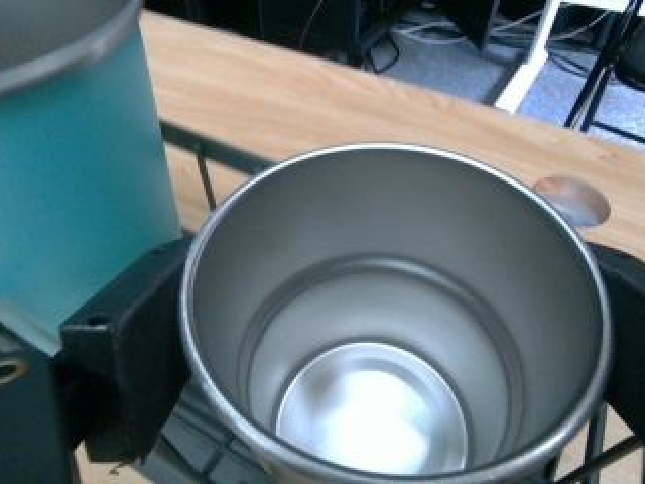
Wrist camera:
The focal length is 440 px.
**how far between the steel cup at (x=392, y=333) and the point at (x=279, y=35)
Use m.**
1.59 m.

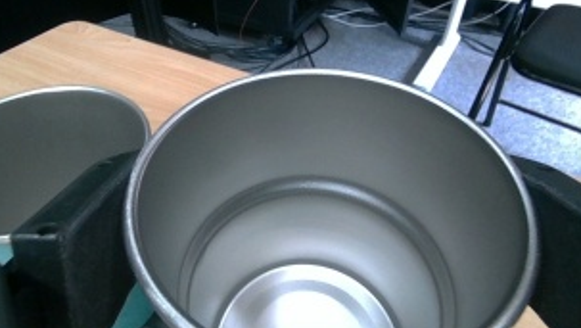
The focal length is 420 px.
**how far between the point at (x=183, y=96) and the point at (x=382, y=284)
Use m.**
0.38 m.

